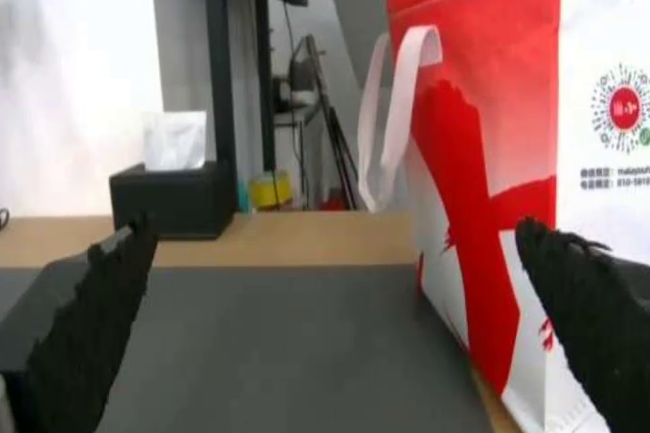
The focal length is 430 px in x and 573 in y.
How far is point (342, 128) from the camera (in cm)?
297.6
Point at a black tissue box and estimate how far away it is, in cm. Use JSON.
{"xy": [190, 204], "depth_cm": 77.8}
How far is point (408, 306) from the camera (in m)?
0.538
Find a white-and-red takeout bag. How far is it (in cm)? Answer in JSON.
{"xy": [562, 39], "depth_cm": 28.8}
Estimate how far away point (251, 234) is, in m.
0.807
